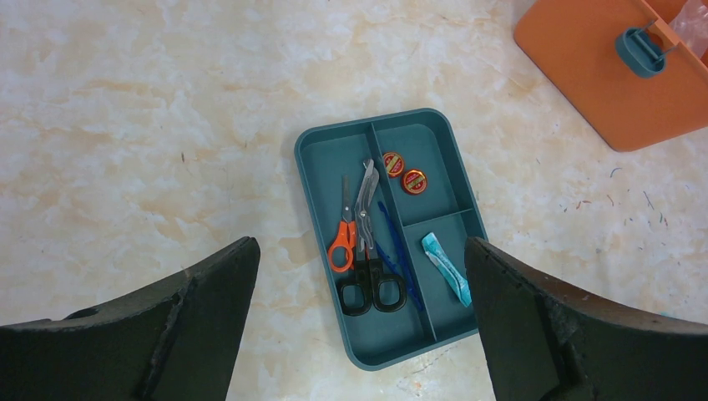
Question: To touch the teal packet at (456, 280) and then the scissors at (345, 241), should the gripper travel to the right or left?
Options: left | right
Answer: left

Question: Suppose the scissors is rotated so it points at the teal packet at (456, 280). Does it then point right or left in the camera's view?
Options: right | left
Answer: right

